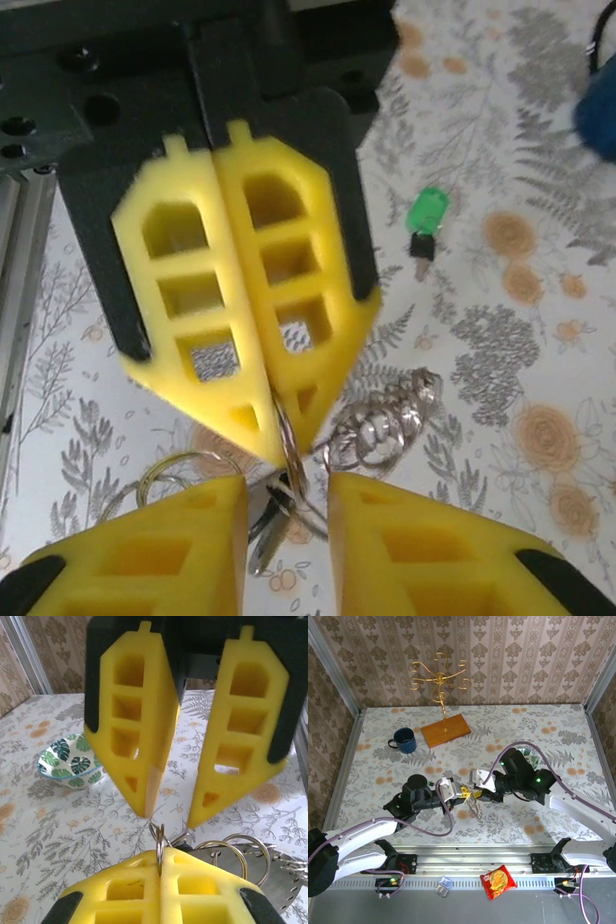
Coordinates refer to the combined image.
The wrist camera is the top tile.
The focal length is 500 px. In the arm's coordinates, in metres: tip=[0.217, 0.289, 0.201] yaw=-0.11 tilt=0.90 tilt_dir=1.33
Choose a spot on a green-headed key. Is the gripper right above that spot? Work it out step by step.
Green-headed key: at (426, 211)
Going straight down, the gripper lands at: (231, 531)
Error right in the picture ≈ 0.131 m
Error up in the picture ≈ 0.207 m
Picture right, in the arm's axes = (cos(yaw), sin(yaw)) = (cos(-0.11), sin(-0.11)) = (0.994, -0.110)
Picture up, in the arm's axes = (-sin(yaw), cos(yaw)) = (0.110, 0.994)
Move = error right × picture right + error up × picture up = 0.131 × (0.994, -0.110) + 0.207 × (0.110, 0.994) = (0.153, 0.191) m
Target = tip + move = (0.217, 0.289) + (0.153, 0.191) = (0.370, 0.480) m
Length of the move = √(0.153² + 0.191²) = 0.245 m
Lined up (within 0.02 m)? 0.245 ≥ 0.02, so no
